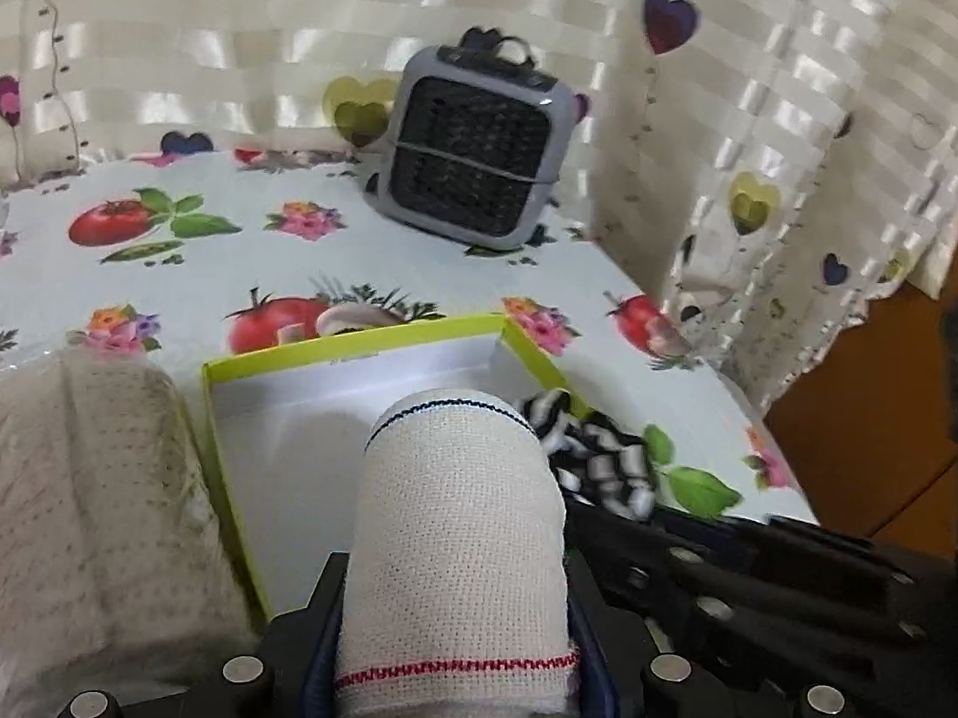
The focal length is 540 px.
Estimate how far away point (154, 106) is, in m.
0.324
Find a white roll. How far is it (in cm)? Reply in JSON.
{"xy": [455, 651], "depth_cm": 7.7}
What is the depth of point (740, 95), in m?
0.346
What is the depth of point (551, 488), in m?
0.114
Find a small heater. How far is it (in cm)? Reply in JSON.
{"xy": [479, 126], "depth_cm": 30.1}
